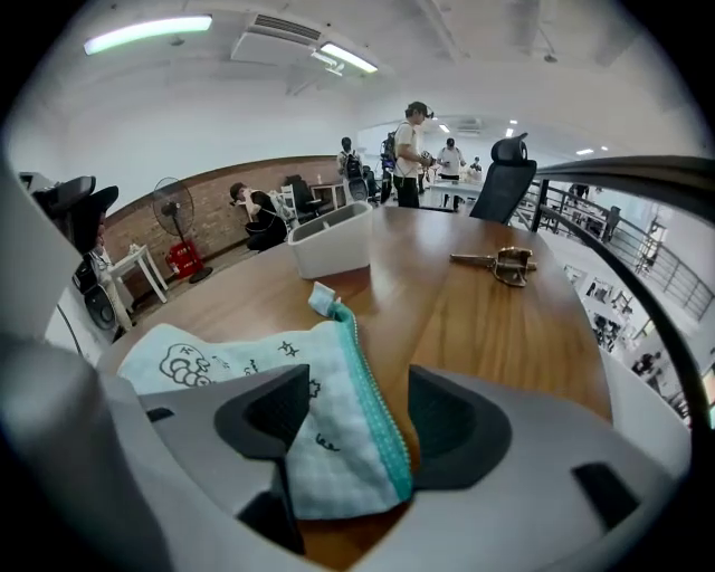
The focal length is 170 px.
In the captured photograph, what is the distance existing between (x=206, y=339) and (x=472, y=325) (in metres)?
0.30

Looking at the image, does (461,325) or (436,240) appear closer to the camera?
(461,325)

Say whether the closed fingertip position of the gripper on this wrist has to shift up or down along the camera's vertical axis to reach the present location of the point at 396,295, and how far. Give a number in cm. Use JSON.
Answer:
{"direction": "up", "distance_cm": 3.7}

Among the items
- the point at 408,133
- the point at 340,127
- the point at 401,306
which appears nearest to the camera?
the point at 401,306

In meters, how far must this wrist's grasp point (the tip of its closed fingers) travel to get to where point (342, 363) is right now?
0.02

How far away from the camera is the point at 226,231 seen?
254.8 centimetres

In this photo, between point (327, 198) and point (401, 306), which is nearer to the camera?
point (401, 306)

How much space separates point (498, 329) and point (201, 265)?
3.40 m

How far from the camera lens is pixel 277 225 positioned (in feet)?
6.41

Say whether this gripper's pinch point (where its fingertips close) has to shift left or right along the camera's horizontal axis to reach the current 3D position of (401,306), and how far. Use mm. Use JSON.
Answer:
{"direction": "right", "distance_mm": 58}

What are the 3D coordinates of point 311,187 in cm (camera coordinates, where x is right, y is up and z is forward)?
(-99.2, 210.0, 334.3)

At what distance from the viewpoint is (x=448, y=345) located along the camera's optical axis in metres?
0.14

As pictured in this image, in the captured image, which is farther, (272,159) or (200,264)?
(272,159)

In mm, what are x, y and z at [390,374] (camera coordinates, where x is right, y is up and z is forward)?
(27, -73, 122)

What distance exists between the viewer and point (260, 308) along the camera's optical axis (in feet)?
0.65

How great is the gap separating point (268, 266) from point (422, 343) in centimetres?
28.5

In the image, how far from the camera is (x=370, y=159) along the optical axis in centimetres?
420.5

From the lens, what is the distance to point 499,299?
17.3 cm

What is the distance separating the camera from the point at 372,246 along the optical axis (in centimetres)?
32.6

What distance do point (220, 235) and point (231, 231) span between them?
0.21 m

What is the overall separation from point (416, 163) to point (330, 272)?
189.1cm

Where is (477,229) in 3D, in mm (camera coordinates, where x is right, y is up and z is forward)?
(332, 145, 392)

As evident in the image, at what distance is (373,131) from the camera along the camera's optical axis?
148.40 inches

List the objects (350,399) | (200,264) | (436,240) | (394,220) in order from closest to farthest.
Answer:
1. (350,399)
2. (436,240)
3. (394,220)
4. (200,264)

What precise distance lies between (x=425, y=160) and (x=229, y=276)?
1.98 m

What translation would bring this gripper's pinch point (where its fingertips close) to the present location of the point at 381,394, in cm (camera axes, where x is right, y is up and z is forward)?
(2.5, -2.9, 0.3)

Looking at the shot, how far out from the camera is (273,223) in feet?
6.24
